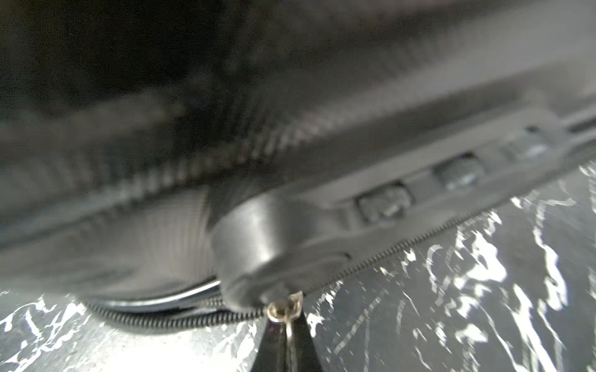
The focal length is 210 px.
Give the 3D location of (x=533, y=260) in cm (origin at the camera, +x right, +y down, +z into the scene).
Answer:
(21.9, 6.1, 18.7)

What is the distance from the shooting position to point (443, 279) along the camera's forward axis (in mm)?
180

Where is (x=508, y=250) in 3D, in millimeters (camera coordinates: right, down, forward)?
(201, 53, 191)

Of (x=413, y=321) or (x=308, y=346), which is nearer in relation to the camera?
(x=308, y=346)

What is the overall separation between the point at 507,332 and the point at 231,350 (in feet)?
0.704

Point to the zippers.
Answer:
[403,248]

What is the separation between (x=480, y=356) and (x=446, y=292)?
0.042 m

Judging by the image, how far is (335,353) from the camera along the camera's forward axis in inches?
6.16

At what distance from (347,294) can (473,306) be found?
103mm

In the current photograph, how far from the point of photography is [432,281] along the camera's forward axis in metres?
0.180

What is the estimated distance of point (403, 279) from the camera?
180mm

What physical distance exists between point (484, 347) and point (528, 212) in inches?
5.40

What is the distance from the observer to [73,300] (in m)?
0.173

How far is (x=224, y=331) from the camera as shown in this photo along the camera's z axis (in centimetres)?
16.2

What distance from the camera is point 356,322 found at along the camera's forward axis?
16.6 centimetres

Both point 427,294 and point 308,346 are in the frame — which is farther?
point 427,294

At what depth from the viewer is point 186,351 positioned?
0.515 feet
